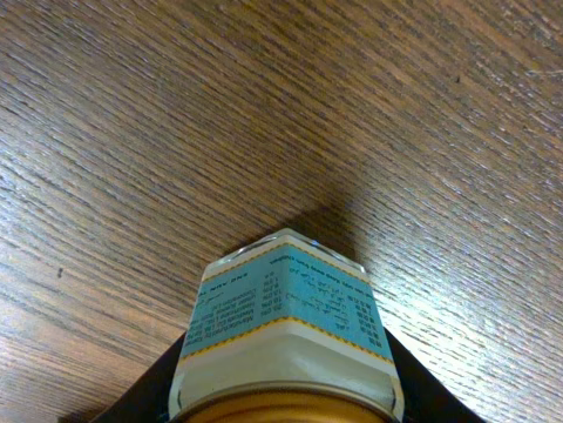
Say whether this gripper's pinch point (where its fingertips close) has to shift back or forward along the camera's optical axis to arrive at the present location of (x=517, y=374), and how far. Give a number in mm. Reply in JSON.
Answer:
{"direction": "forward", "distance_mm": 18}

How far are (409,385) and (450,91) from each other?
0.189ft

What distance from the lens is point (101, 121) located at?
81 mm

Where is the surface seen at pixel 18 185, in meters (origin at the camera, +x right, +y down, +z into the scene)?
(-0.061, -0.006, 0.088)

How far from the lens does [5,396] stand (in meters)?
0.120

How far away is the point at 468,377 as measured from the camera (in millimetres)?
114

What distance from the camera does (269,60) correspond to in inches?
2.97

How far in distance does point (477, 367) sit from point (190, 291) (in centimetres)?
8.8

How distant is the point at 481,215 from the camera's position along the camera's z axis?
90 millimetres

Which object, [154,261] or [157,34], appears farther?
[154,261]

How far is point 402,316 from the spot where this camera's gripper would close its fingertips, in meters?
0.034

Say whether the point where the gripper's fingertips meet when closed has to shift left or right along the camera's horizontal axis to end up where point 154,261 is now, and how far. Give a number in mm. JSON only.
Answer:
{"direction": "left", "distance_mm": 33}

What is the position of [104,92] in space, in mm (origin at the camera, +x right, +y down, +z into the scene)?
(-36, -25, 79)

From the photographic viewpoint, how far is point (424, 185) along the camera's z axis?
87 mm

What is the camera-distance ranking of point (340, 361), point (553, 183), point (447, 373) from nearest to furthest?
point (340, 361) < point (553, 183) < point (447, 373)

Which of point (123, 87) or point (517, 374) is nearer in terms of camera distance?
point (123, 87)

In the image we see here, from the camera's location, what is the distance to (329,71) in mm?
76

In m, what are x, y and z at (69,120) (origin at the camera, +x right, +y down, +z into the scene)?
(-0.045, -0.019, 0.081)

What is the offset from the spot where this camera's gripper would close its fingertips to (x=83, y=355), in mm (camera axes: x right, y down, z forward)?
(-59, 8, 17)

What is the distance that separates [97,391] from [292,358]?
0.291ft

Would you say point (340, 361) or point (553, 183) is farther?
point (553, 183)

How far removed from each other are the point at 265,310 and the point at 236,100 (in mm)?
42

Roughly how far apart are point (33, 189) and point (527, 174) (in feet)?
0.372

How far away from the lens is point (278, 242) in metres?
0.088

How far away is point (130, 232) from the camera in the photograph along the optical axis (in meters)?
0.093

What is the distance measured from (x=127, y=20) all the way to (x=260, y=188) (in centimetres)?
4.2

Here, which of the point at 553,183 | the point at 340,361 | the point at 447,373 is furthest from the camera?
the point at 447,373
